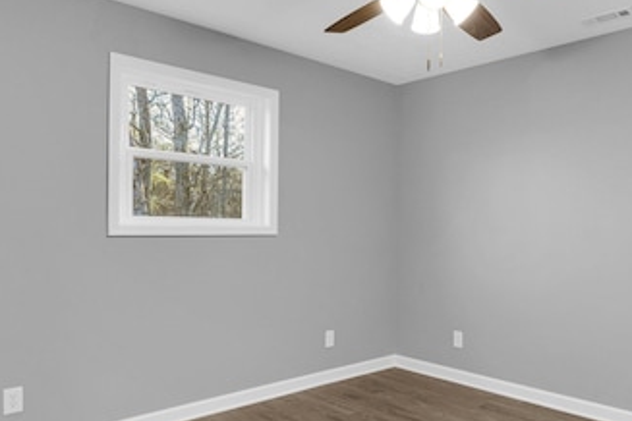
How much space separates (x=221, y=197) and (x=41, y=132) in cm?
118

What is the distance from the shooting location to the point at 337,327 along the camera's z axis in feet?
14.0

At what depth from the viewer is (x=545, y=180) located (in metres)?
3.63

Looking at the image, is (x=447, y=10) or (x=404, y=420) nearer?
(x=447, y=10)

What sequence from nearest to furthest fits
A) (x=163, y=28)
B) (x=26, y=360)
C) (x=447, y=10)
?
(x=447, y=10) → (x=26, y=360) → (x=163, y=28)

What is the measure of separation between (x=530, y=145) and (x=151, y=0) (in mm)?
2685

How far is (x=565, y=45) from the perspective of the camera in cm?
354

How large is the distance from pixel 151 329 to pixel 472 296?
2.38m

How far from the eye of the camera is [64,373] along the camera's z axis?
119 inches

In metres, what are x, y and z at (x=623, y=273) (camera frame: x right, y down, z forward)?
(2.01, 0.41, 3.16)

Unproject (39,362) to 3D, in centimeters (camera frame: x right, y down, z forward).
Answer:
(-144, 82, 295)

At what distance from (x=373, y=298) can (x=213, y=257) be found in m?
1.55

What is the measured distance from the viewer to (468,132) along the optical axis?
4.17m

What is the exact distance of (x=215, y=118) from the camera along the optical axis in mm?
3777

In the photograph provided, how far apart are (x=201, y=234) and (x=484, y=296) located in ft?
7.15

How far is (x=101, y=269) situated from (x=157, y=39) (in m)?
1.43

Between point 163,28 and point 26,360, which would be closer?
point 26,360

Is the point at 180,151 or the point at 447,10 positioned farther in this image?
the point at 180,151

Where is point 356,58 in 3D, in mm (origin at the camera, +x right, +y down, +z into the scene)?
(343, -1159, 4069)

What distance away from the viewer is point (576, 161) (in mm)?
3450

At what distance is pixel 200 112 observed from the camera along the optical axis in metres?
3.71

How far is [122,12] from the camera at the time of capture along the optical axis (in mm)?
3294

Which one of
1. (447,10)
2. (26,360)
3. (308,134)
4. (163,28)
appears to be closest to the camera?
(447,10)
